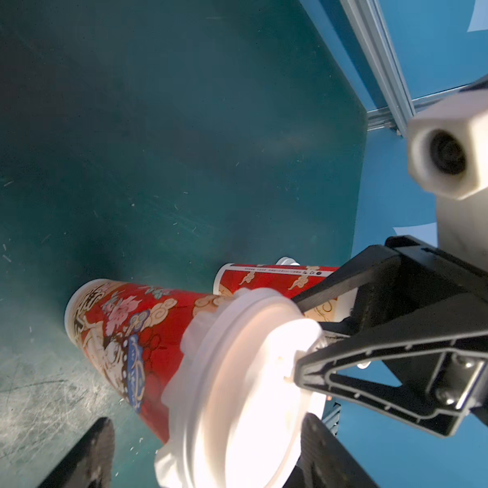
Prompt: As seen by the hand camera, should the hand move up or down to line up on the leak-proof paper at (188, 338)?
Response: Up

Prompt: Is the white domed lid at (244, 380) located at the right of the gripper, in this picture?
Response: Yep

Prompt: Give me the side offset to the leak-proof paper at (188, 338), measured from the fingertips.
Response: Left: 0.8 centimetres

Prompt: What is the depth gap between the gripper fingertips and the white domed lid at (244, 380), along the approach direction only?
Response: 0.7 centimetres

